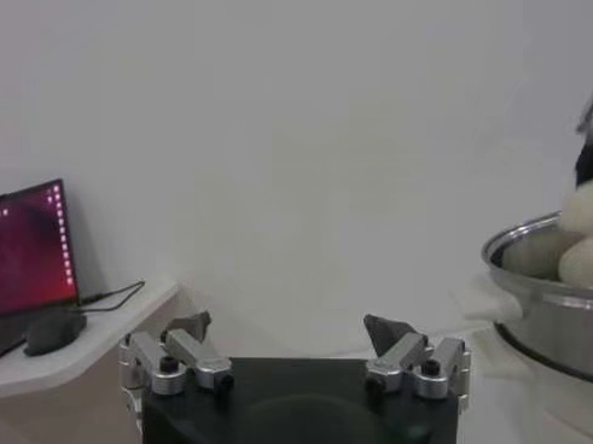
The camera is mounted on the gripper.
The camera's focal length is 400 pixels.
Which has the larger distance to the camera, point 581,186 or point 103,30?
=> Point 103,30
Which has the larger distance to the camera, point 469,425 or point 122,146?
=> Point 122,146
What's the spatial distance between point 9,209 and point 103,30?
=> About 0.390 metres
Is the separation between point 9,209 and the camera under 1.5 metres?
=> Yes
